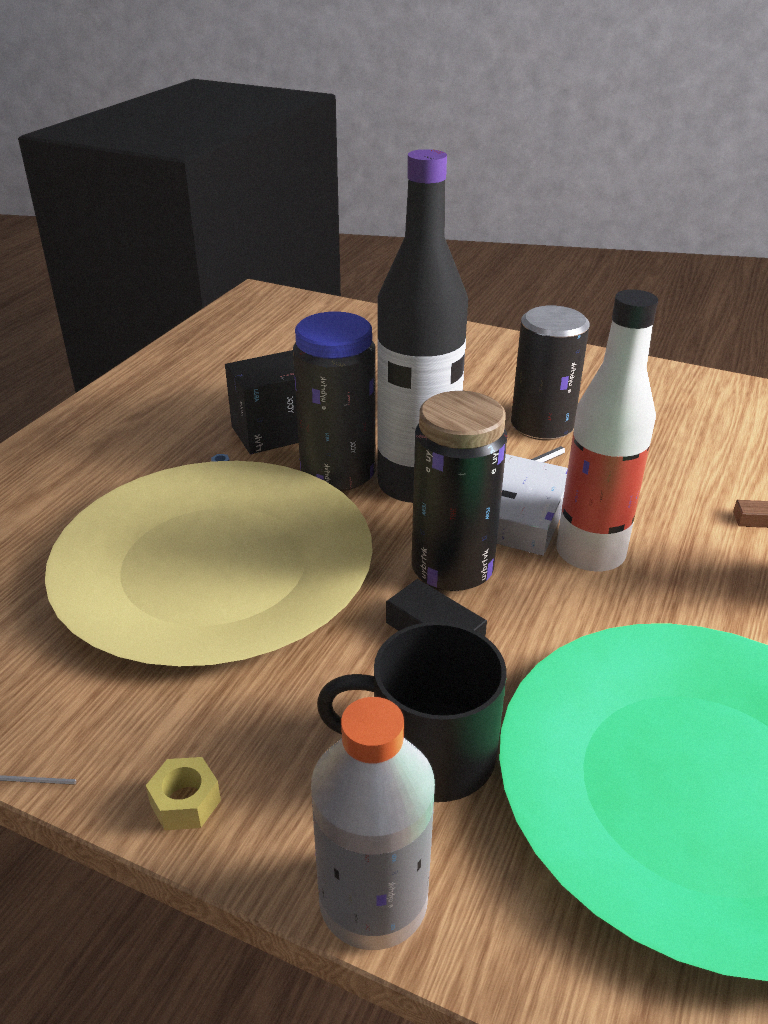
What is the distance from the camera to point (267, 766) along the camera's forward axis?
597mm

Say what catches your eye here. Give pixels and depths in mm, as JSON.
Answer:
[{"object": "can", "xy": [549, 371], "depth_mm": 874}, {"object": "nut", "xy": [187, 807], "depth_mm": 548}]

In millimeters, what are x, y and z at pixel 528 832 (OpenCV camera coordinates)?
(85, 190, 533)

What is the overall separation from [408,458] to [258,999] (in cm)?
89.7

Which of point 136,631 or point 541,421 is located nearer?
point 136,631

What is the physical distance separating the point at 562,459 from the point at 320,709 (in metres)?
0.425

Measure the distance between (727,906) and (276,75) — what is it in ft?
11.641

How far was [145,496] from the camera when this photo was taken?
0.820 meters

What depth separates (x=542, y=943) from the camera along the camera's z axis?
502 mm

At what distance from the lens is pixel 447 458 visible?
657mm

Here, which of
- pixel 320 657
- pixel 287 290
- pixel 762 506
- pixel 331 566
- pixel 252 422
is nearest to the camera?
pixel 320 657

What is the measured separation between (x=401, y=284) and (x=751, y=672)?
397 mm

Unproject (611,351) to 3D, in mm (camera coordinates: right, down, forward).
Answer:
(167, -118, 663)

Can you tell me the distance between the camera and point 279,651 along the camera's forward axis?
2.238ft

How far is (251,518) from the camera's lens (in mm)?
810

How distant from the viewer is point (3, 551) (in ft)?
2.549

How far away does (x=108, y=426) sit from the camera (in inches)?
37.15
